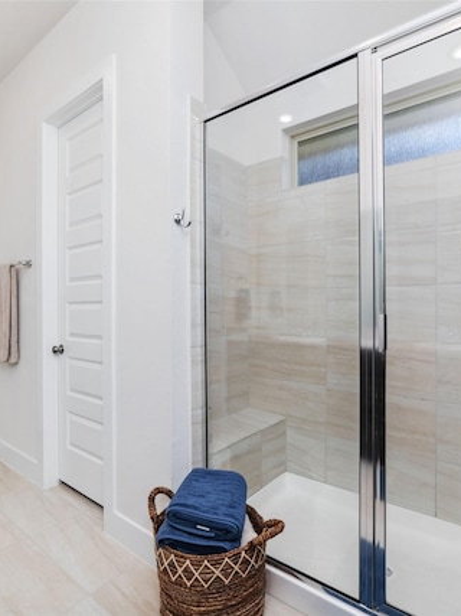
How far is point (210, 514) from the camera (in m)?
1.23
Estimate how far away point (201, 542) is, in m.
1.19
